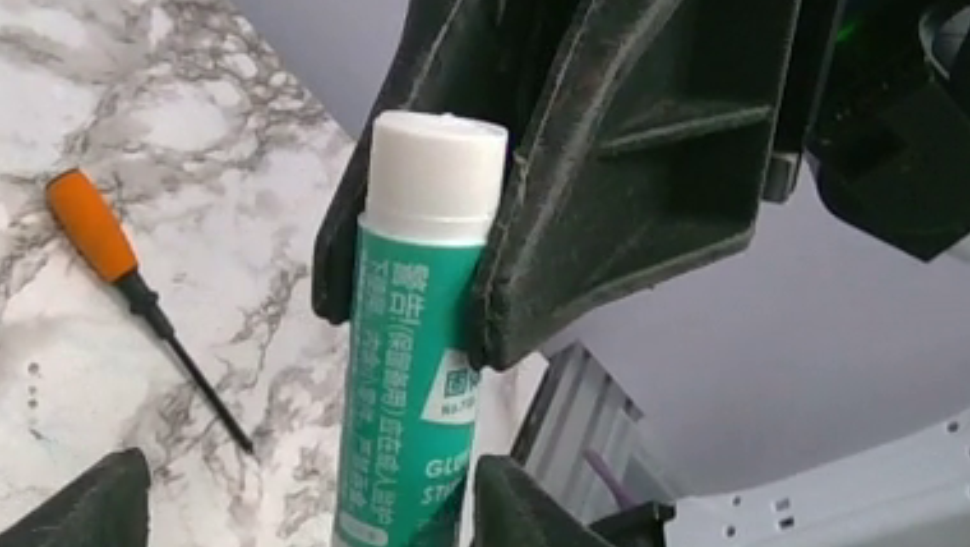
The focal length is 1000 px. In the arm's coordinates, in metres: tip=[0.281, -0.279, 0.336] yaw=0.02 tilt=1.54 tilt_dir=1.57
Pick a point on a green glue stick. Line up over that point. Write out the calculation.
Green glue stick: at (435, 164)
Going straight down, the gripper lands at: (310, 476)
Gap right in the image ≈ -0.015 m (measured in the arm's xy plane; from this camera angle, the point appears right of the landing spot)
Gap up in the image ≈ 0.020 m
Image right, in the arm's axes = (cos(yaw), sin(yaw)) = (cos(0.02), sin(0.02)) = (1.000, 0.020)
Image up, in the arm's axes = (-sin(yaw), cos(yaw)) = (-0.020, 1.000)
Move = gap right · image right + gap up · image up = -0.015 · (1.000, 0.020) + 0.020 · (-0.020, 1.000) = (-0.015, 0.020) m
Goal = tip + move = (0.281, -0.279) + (-0.015, 0.020) = (0.266, -0.259) m
Distance to move = √((-0.015)² + 0.020²) = 0.025 m
Lined up to begin with (within 0.02 m)? 0.025 ≥ 0.02, so no
